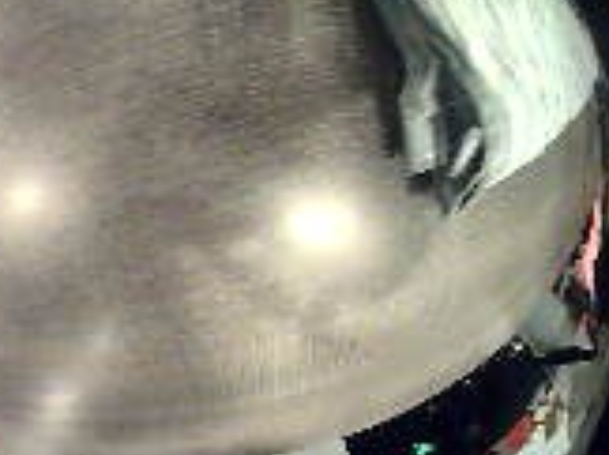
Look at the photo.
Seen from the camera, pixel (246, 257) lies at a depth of 11.6 centimeters.
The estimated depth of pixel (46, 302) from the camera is 8.5 centimeters.
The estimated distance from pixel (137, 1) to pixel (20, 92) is 5.1 centimeters.
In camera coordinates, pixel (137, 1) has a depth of 6.4 centimeters.
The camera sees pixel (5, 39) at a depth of 4.5 centimeters.
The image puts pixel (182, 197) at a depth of 9.5 centimeters.
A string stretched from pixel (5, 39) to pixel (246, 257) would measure 12.4 centimeters.
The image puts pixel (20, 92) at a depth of 5.4 centimeters.
